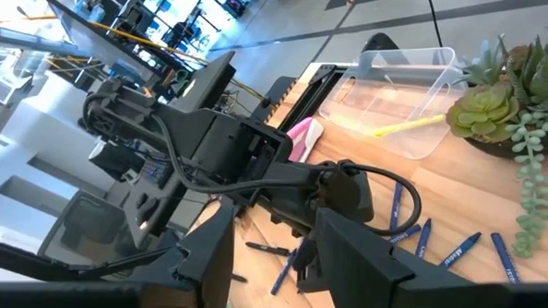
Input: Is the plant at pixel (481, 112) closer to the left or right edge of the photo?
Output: right
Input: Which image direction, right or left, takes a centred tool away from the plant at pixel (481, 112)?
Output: left
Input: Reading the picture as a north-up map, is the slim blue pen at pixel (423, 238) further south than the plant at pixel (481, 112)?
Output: yes
